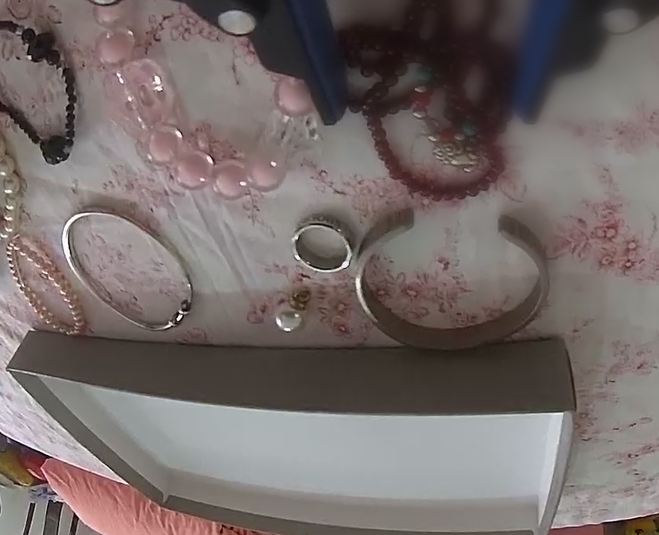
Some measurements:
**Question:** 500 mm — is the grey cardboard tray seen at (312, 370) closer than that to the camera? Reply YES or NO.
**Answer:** YES

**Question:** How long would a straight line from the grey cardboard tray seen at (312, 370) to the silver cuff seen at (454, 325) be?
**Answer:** 63 mm

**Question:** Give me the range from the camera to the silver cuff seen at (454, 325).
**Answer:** 184 mm

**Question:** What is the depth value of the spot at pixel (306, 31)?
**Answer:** 80 mm

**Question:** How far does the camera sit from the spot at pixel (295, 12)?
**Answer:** 73 mm

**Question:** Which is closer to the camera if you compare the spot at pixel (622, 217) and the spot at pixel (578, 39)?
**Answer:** the spot at pixel (578, 39)

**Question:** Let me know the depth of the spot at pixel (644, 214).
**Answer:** 130 mm

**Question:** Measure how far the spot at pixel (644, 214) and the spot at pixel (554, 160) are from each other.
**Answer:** 39 mm

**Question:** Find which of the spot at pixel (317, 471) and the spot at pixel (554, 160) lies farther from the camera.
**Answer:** the spot at pixel (317, 471)

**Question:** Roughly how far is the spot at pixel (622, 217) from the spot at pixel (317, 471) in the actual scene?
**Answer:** 259 mm

